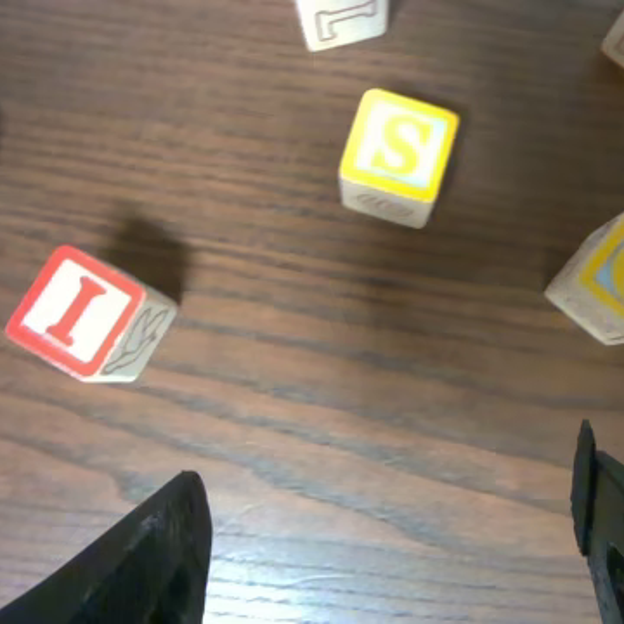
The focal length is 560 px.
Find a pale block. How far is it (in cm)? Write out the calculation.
Position in the image: (91, 321)
Edges: (33, 285), (150, 355)
Span in the image = √((150 - 33)² + (355 - 285)²) = 136 px
True span ≈ 3.9 cm
Depth = focal length × true span / span in the image = 560 × 3.9 / 136 = 16.1 cm
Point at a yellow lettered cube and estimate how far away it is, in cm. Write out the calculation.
Position in the image: (403, 136)
Edges: (347, 143), (443, 173)
Span in the image = √((443 - 347)² + (173 - 143)²) = 101 px
True span ≈ 3.0 cm
Depth = focal length × true span / span in the image = 560 × 3.0 / 101 = 16.6 cm
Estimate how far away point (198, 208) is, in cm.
19.5
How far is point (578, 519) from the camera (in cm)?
9.7
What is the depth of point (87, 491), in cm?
18.1
